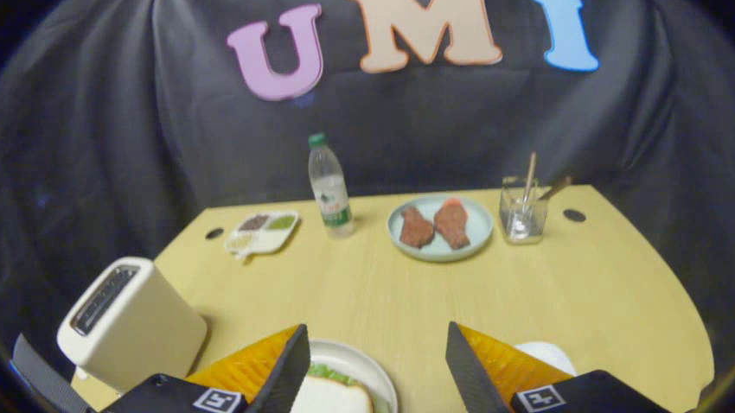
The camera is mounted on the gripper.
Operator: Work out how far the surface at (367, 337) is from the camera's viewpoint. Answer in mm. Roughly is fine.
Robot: 348 millimeters
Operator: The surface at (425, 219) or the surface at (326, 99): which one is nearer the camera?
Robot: the surface at (425, 219)
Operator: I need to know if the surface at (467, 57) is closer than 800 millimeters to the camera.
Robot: yes
